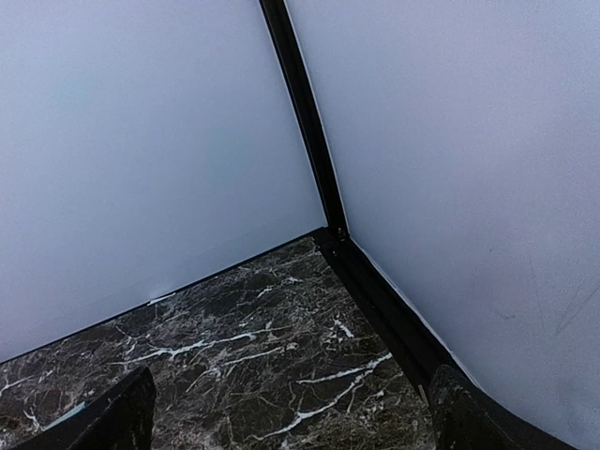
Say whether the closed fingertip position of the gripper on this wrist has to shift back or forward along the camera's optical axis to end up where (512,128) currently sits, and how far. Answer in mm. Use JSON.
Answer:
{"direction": "forward", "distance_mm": 64}

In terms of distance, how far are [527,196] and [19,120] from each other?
65.2 centimetres

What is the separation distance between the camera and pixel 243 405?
34.5cm

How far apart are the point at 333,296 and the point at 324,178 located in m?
0.22

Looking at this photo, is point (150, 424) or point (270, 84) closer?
point (150, 424)

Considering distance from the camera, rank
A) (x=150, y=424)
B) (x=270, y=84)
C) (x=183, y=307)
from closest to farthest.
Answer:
(x=150, y=424)
(x=270, y=84)
(x=183, y=307)

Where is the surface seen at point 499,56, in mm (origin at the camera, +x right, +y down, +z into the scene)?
(120, -97, 140)

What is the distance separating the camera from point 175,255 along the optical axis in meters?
0.57

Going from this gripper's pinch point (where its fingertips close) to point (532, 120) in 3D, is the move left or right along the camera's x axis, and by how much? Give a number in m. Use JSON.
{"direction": "right", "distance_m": 0.135}

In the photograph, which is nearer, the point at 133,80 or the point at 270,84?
the point at 133,80

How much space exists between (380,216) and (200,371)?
1.095 feet

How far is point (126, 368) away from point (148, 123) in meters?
0.40

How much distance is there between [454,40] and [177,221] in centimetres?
50.0

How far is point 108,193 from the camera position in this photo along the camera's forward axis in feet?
1.59

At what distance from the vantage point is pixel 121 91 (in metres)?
0.42

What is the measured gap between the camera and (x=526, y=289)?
192 mm

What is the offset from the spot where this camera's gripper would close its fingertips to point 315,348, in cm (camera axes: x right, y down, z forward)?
(3.0, 10.4, 29.6)

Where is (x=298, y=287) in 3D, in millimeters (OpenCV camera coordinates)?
(11, 95, 493)

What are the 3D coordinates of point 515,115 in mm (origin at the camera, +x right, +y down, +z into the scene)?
(132, -65, 150)

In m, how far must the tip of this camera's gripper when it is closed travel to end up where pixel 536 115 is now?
0.18

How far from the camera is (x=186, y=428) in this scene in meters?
0.33

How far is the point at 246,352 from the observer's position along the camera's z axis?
0.41 m

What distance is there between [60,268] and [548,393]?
29.06 inches

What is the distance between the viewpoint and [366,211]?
0.49 m

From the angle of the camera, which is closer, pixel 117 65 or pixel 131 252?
pixel 117 65

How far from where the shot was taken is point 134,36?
38.9 centimetres

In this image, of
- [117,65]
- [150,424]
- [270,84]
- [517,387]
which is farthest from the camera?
[270,84]
